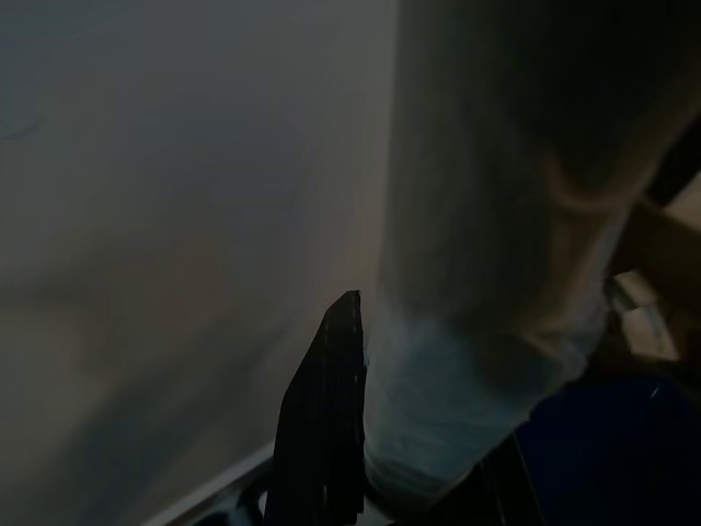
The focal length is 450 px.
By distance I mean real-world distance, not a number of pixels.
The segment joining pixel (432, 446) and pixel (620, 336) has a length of ninety centimetres.
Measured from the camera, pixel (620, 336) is eighty-two centimetres away.
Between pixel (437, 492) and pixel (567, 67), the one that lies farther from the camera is pixel (437, 492).
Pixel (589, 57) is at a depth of four centimetres.
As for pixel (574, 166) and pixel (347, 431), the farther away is pixel (347, 431).
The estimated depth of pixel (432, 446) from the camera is six centimetres.
